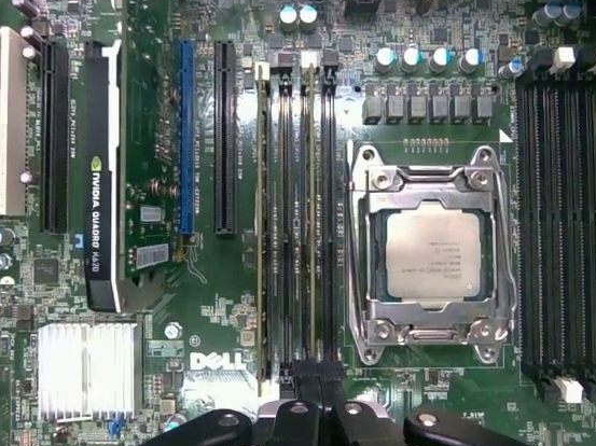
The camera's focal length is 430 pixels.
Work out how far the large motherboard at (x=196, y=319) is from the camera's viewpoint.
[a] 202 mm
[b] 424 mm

a

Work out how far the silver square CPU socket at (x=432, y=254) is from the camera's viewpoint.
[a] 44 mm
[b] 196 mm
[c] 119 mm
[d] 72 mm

b

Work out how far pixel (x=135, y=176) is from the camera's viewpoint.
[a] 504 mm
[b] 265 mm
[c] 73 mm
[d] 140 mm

d

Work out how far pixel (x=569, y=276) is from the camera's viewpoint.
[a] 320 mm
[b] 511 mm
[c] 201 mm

c

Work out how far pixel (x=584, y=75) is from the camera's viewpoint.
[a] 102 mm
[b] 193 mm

b

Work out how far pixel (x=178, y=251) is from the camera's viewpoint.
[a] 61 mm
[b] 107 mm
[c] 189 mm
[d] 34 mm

c

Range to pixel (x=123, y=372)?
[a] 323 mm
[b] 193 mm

b

